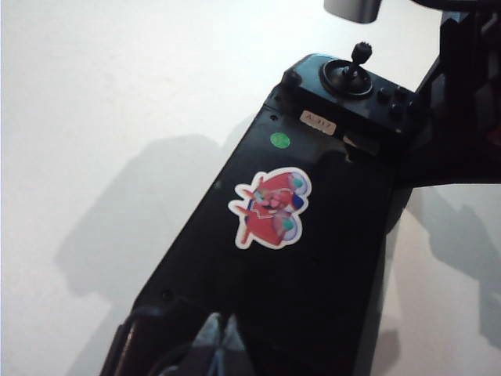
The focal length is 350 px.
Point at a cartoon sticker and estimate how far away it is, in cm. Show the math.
Pixel: (272, 205)
Endpoints: (228, 207), (306, 207)
Span in pixels = 306 − 228 = 78 px
Real span ≈ 3.5 cm
Depth = focal length × real span ÷ span in pixels = 350 × 3.5 ÷ 78 = 15.7 cm
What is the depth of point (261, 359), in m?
0.119
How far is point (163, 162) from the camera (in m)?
0.183
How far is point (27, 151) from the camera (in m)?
0.164
